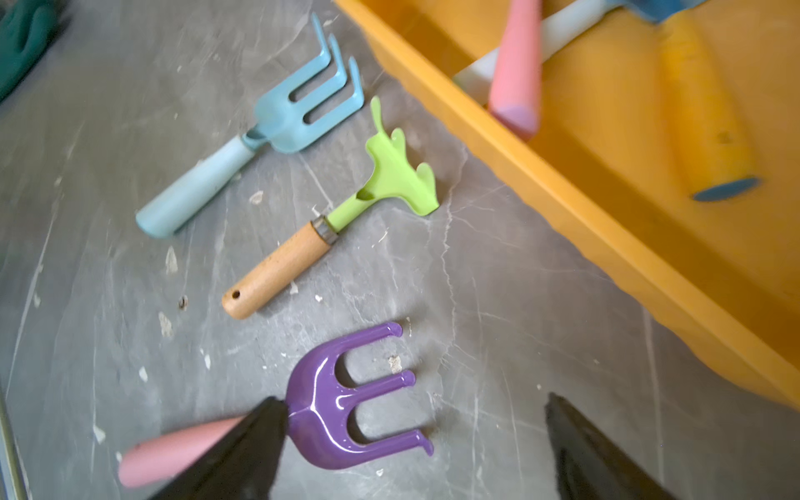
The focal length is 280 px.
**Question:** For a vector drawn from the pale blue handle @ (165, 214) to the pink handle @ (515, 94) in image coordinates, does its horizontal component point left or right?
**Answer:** right

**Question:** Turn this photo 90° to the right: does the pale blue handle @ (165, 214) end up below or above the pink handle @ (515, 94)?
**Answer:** above

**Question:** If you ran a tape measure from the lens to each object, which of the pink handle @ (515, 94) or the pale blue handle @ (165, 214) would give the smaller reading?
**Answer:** the pink handle

